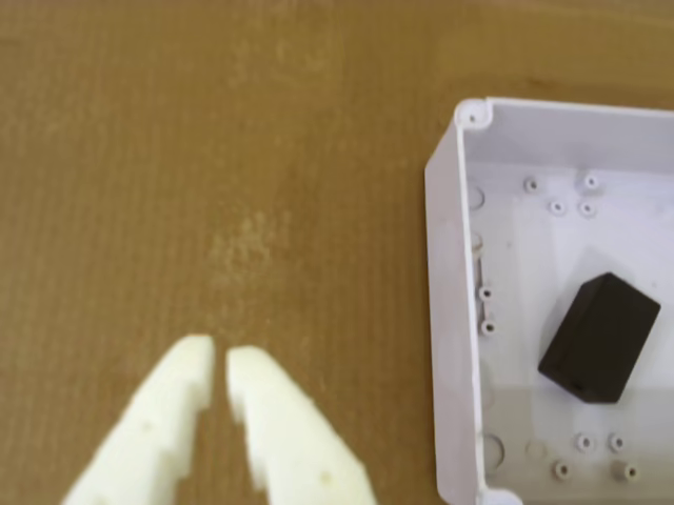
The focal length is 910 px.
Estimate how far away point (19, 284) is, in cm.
24.7
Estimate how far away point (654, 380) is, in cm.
25.7
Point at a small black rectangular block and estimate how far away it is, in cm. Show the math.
Position in the image: (600, 337)
Edge pixels: (572, 394), (630, 285)
Apparent size = sqrt((630 - 572)^2 + (394 - 285)^2) = 123 px
True size ≈ 3.4 cm
Depth = focal length * true size / apparent size = 910 * 3.4 / 123 = 25.2 cm
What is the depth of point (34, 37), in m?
0.255
